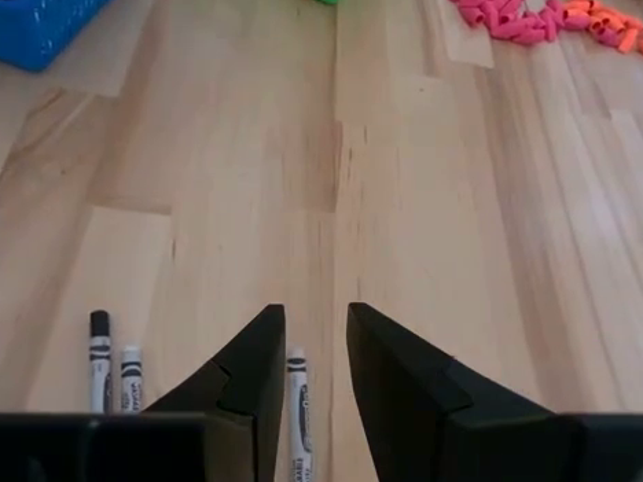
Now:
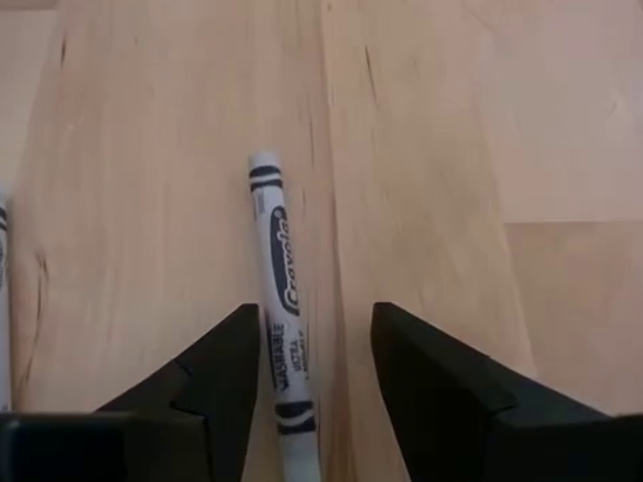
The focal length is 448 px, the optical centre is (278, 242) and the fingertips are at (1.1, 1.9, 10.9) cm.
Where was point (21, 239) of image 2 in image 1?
[149, 383]
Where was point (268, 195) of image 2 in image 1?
[298, 377]
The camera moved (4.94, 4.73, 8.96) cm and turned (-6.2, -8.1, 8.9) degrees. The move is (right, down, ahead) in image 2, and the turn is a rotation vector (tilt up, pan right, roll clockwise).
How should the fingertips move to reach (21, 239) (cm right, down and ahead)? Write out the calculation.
In image 1: (149, 383)
Lens distortion: small
With the camera's turn undone = (149, 383) rotated by (6.2, 8.1, -8.9) degrees = (236, 341)
Shift in x = 236 − 21 = 215 px
Pixels from centre = 236 − 278 = -42 px
Depth = (focal length × move right − pixels from centre × move ahead) / shift = (448 × 4.94 − (-42) × 8.96) / 215 = (2213.12 − (-376.32)) / 215 = 2589.44 / 215 = 12.0 cm
Right of the camera = (x − centre x) × depth / focal length = (21 − 278) × 12.0 / 448 = -6.9 cm
Down from the camera = (y − centre y) × depth / focal length = (239 − 242) × 12.0 / 448 = -0.1 cm
From the fingertips = (right, down, depth) − fingertips = (-6.9, -0.1, 12.0) − (1.1, 1.9, 10.9) = (-8.0, -2.0, 1.1) cm
Is that point where the fingertips would close? no
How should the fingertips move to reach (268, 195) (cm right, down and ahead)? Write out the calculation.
In image 1: (298, 377)
Lens distortion: small
With the camera's turn undone = (298, 377) rotated by (6.2, 8.1, -8.9) degrees = (378, 318)
Shift in y = 318 − 195 = 123 px
Pixels from centre = 318 − 242 = 76 px
Depth = (focal length × move down − pixels from centre × move ahead) / shift = (448 × 4.73 − 76 × 8.96) / 123 = (2119.04 − 680.96) / 123 = 1438.08 / 123 = 11.7 cm
Right of the camera = (x − centre x) × depth / focal length = (268 − 278) × 11.7 / 448 = -0.3 cm
Down from the camera = (y − centre y) × depth / focal length = (195 − 242) × 11.7 / 448 = -1.2 cm
From the fingertips = (right, down, depth) − fingertips = (-0.3, -1.2, 11.7) − (1.1, 1.9, 10.9) = (-1.4, -3.1, 0.8) cm
Is that point where the fingertips would close? no
